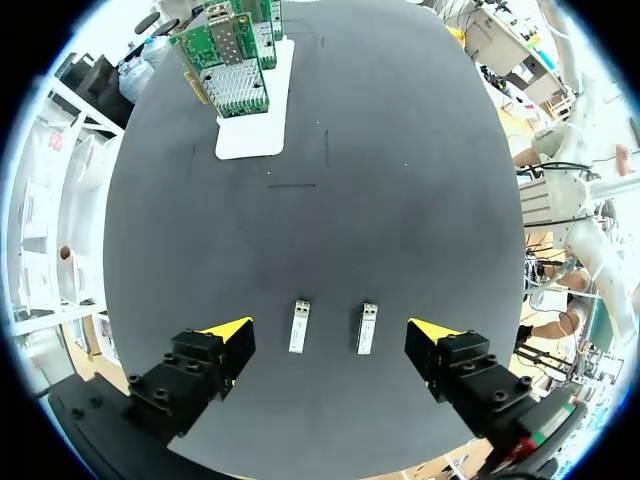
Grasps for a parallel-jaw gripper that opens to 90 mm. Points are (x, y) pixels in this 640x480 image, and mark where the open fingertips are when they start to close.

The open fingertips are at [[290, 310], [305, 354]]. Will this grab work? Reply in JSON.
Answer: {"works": false, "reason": "slips"}

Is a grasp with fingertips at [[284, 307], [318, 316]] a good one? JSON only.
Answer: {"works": true}

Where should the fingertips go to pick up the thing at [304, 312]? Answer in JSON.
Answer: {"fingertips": [[282, 324], [316, 330]]}

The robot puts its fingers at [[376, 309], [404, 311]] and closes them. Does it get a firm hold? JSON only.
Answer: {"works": false, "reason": "finger_hits_object"}

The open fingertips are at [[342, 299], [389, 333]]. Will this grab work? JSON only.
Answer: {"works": true}

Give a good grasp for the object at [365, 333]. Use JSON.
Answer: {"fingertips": [[348, 328], [381, 328]]}

